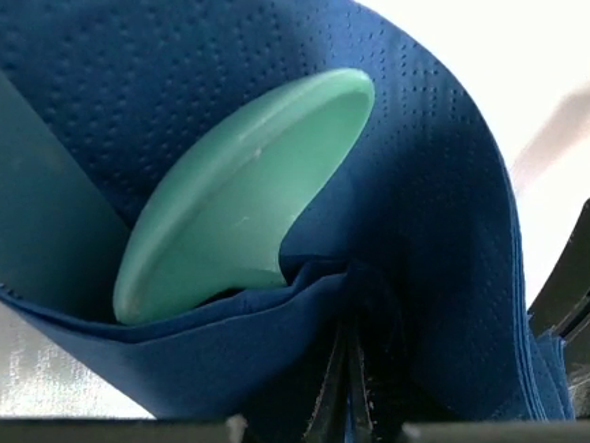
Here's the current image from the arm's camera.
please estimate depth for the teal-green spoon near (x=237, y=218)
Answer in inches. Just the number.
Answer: 3.8
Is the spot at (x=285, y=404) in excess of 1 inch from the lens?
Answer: yes
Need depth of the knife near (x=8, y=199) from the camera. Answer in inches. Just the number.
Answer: 2.9
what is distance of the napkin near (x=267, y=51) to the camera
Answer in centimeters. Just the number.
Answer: 8.7
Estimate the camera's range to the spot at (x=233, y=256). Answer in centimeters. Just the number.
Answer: 10.2
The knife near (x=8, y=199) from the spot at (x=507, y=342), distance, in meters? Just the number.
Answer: 0.089
